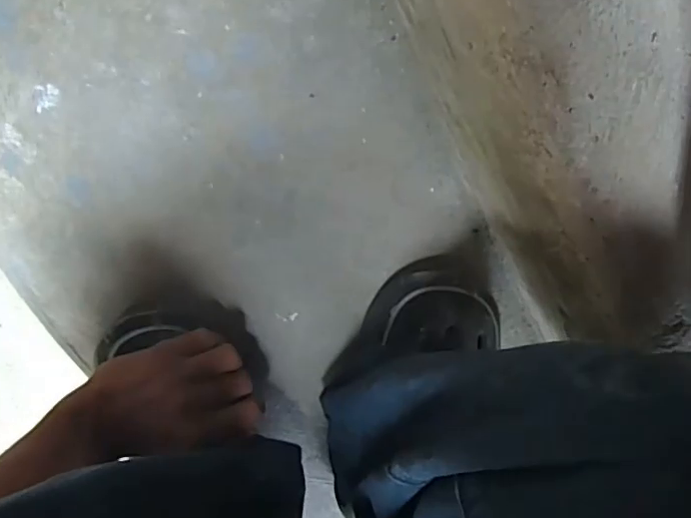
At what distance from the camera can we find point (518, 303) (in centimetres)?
51.1

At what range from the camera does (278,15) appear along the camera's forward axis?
14.35 inches

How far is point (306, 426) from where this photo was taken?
1.756 ft

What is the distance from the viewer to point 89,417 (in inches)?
15.25

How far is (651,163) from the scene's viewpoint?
0.784ft

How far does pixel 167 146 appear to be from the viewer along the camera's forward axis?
0.397 metres

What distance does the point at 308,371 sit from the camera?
0.504m

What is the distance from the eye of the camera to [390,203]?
0.444 m

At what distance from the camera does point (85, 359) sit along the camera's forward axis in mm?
456
